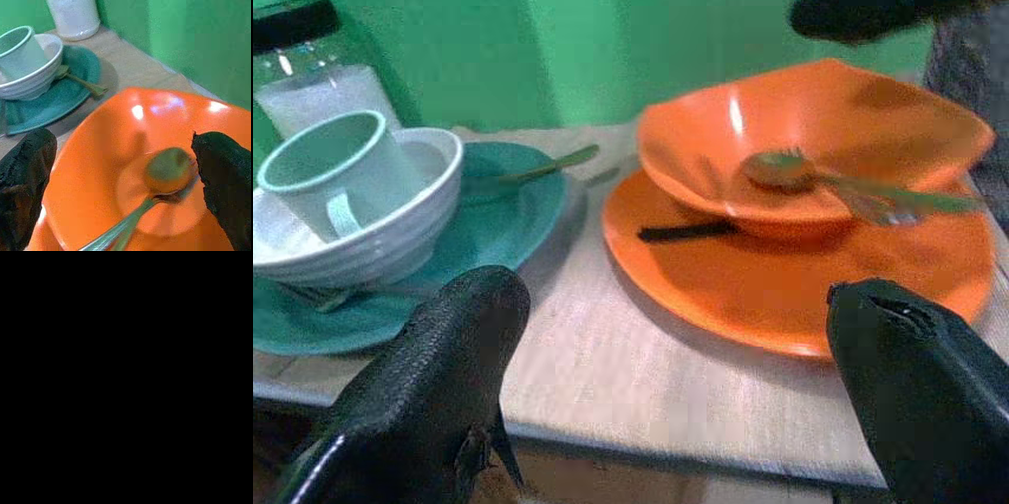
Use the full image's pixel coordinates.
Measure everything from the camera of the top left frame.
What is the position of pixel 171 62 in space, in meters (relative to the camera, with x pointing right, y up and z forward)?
(0.070, 0.095, 0.330)

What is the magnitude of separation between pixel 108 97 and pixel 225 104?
16.0 cm

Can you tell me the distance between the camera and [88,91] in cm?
29.1

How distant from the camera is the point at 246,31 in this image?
0.208 meters

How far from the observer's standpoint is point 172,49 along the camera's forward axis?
31.3 cm

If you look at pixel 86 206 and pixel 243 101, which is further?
pixel 243 101

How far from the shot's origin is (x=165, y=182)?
202mm

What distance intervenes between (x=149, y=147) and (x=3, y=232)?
177 mm

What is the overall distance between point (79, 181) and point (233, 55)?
0.202m

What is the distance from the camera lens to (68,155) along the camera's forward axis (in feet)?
0.627

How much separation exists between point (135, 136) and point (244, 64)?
0.133 m

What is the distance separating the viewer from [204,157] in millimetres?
93

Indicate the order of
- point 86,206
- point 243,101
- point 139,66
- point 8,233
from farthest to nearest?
point 139,66, point 243,101, point 86,206, point 8,233

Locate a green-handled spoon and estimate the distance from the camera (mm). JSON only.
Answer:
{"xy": [153, 191], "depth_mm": 203}

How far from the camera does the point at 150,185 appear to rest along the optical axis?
0.677ft

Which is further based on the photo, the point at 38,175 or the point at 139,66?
the point at 139,66

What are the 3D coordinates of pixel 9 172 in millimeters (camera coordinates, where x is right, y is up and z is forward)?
(-35, -14, 63)

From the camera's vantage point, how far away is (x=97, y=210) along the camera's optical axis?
0.595 feet
